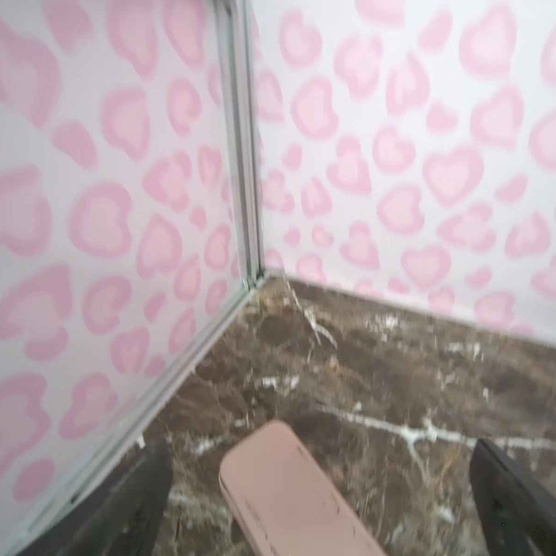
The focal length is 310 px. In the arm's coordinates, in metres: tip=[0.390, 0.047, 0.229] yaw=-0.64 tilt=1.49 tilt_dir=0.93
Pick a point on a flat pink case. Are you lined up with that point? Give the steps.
Flat pink case: pixel (293, 492)
Going straight down, the gripper lands: below the image
Gap right in the image ≈ -0.005 m
Gap up in the image ≈ 0.075 m
Image right, in the arm's axes = (cos(yaw), sin(yaw)) = (cos(-0.64), sin(-0.64)) = (0.802, -0.597)
Image up, in the arm's axes = (-sin(yaw), cos(yaw)) = (0.597, 0.802)
Move = gap right · image right + gap up · image up = -0.005 · (0.802, -0.597) + 0.075 · (0.597, 0.802) = (0.041, 0.063) m
Goal = tip + move = (0.390, 0.047) + (0.041, 0.063) = (0.431, 0.110) m
Distance to move = √(0.041² + 0.063²) = 0.075 m
Lined up (within 0.02 m)? 0.075 ≥ 0.02, so no
